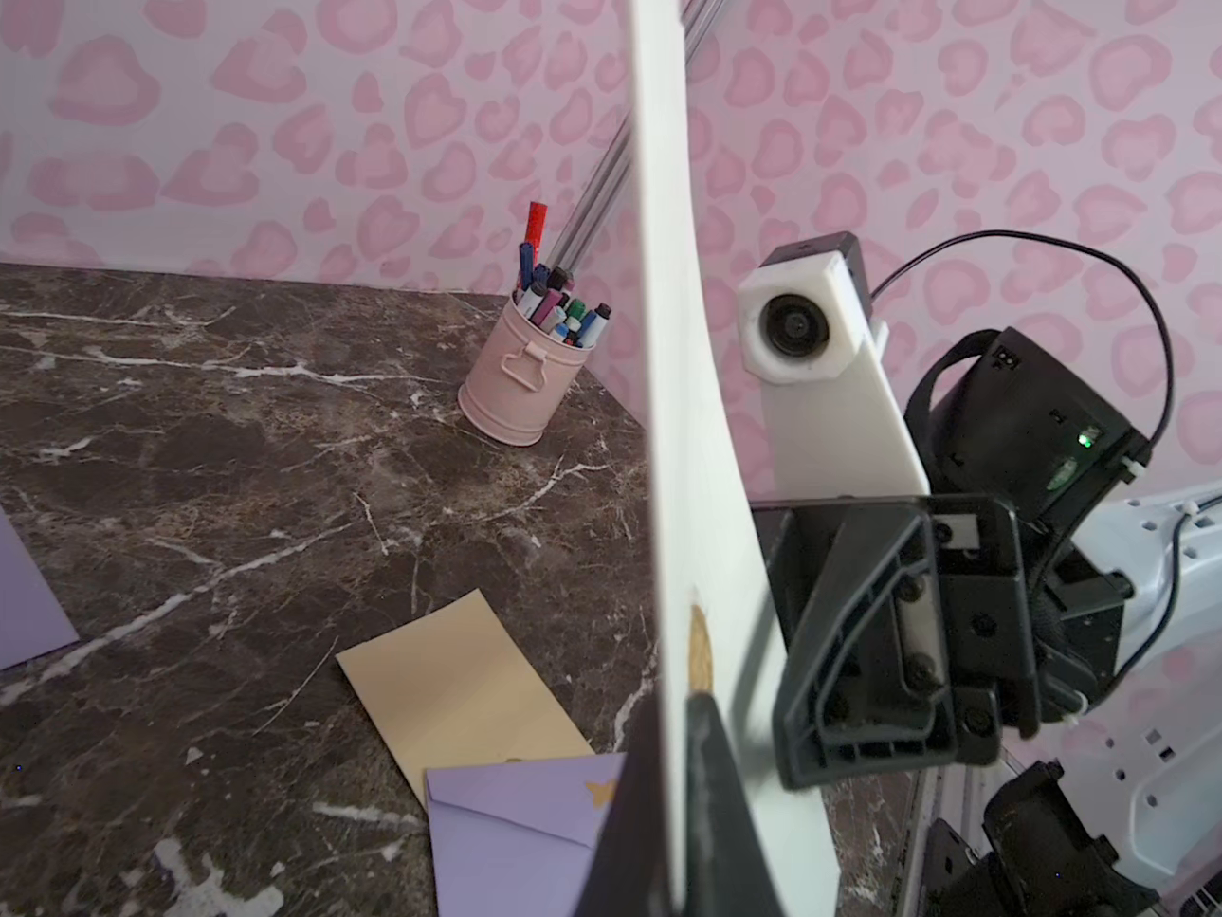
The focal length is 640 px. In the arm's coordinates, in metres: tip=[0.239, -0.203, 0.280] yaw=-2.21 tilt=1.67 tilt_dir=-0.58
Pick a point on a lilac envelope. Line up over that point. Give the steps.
Lilac envelope: pixel (513, 817)
Spot straight below the gripper: (680, 728)
Error right in the image ≈ 0.066 m (measured parallel to the ground, though from here the point appears left of the landing spot)
Error up in the image ≈ 0.173 m (measured parallel to the ground, though from here the point appears below the landing spot)
Image right, in the arm's axes = (cos(yaw), sin(yaw)) = (cos(-2.21), sin(-2.21)) = (-0.597, -0.803)
Image up, in the arm's axes = (-sin(yaw), cos(yaw)) = (0.803, -0.597)
Move = error right × image right + error up × image up = 0.066 × (-0.597, -0.803) + 0.173 × (0.803, -0.597) = (0.100, -0.156) m
Goal = tip + move = (0.239, -0.203) + (0.100, -0.156) = (0.339, -0.359) m
Distance to move = √(0.100² + (-0.156)²) = 0.185 m
Lined up before the move (within 0.02 m)? 0.185 ≥ 0.02, so no
